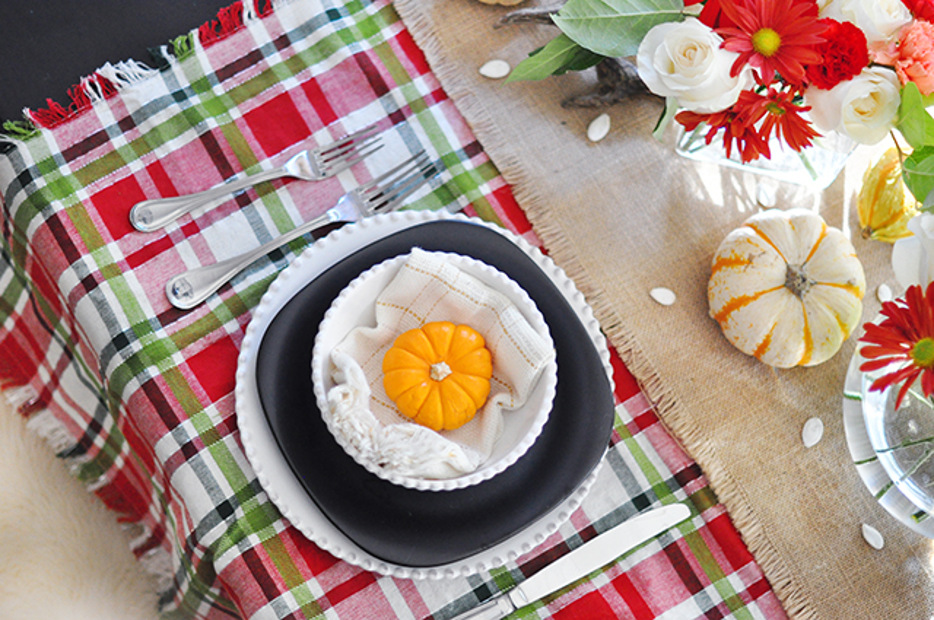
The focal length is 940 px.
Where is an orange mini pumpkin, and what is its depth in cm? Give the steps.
Position in the image: (438, 374)
Opposite edges: (383, 380), (492, 369)
Size in the image = √((492 − 383)² + (380 − 369)²) = 110 px
True size ≈ 6.6 cm
Distance from the camera = focal length × true size / size in the image = 940 × 6.6 / 110 = 56.4 cm
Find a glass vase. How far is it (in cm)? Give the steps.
Position in the image: (781, 159)
Opposite edges: (674, 146), (845, 164)
Size in the image = √((845 − 674)² + (164 − 146)²) = 172 px
True size ≈ 12.6 cm
Distance from the camera = focal length × true size / size in the image = 940 × 12.6 / 172 = 68.9 cm
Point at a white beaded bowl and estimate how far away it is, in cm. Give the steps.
Position in the image: (364, 314)
Opposite edges: (329, 308), (539, 428)
Size in the image = √((539 − 329)² + (428 − 308)²) = 242 px
True size ≈ 14.8 cm
Distance from the camera = focal length × true size / size in the image = 940 × 14.8 / 242 = 57.5 cm
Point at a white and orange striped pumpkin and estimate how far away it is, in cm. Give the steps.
Position in the image: (787, 288)
Opposite edges: (750, 218), (823, 361)
Size in the image = √((823 − 750)² + (361 − 218)²) = 161 px
True size ≈ 10.7 cm
Distance from the camera = focal length × true size / size in the image = 940 × 10.7 / 161 = 62.5 cm
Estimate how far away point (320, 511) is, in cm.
58.5
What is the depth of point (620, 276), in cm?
68.2
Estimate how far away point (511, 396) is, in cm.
58.2
